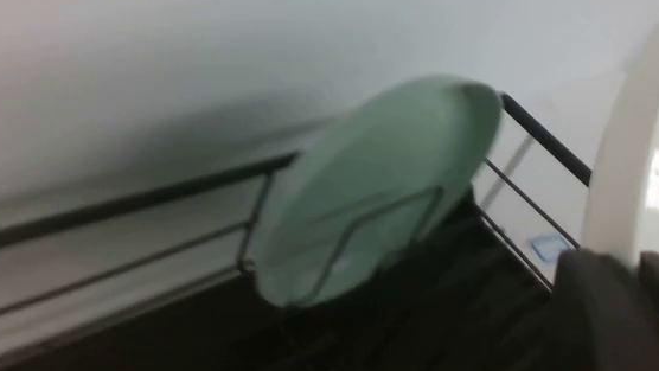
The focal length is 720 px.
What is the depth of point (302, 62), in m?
0.463
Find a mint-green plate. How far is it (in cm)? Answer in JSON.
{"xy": [375, 191], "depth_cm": 46.3}
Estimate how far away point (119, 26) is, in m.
0.356
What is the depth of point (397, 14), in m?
0.486
